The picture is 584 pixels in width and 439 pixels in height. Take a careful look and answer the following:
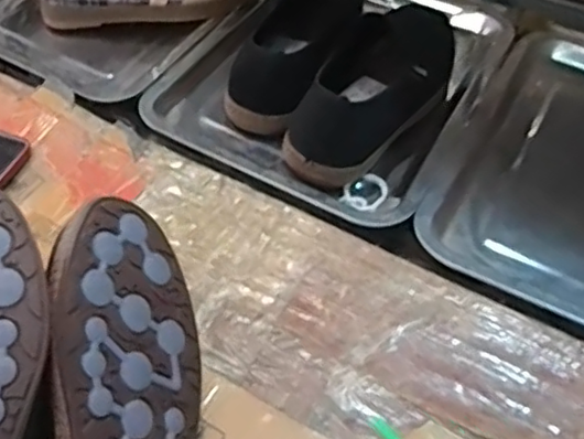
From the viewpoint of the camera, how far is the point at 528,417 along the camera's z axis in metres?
0.48

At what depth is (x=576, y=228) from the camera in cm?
61.8

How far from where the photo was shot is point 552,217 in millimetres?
621

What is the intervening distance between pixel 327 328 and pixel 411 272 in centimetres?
8.5

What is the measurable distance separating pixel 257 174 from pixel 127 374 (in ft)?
0.80

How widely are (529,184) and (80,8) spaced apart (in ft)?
1.59

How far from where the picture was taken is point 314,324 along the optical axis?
50.4cm

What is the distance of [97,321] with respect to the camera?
37.9 centimetres

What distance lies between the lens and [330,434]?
1.490 ft

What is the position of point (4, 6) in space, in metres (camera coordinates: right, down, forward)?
(-0.337, -0.250, 0.741)

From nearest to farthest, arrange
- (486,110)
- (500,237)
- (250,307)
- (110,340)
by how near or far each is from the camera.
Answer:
(110,340)
(250,307)
(500,237)
(486,110)

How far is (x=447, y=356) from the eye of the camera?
1.646 ft

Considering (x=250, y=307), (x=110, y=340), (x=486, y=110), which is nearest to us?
(x=110, y=340)

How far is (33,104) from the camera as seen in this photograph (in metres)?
0.61

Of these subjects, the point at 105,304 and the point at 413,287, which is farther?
the point at 413,287

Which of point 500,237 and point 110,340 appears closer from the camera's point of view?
point 110,340

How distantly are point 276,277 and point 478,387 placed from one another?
0.15 m

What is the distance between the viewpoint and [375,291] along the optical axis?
1.742ft

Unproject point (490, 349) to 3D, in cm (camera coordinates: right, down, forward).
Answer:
(13.6, 8.9, 51.3)

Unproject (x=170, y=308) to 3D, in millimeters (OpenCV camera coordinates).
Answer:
(-77, 55, 424)

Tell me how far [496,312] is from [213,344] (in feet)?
0.68

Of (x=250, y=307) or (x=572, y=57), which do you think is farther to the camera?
(x=572, y=57)

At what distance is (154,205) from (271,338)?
0.502 feet
